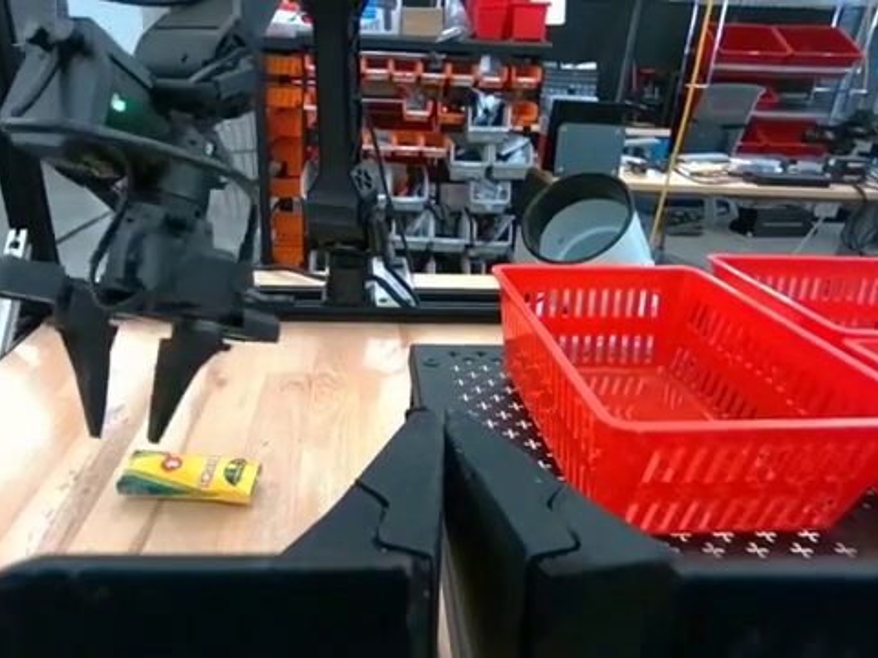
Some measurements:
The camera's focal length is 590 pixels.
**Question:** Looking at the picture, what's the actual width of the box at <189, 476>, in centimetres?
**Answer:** Around 3.3 cm, I'd say.

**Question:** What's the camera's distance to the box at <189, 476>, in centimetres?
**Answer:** That's 41.9 cm.

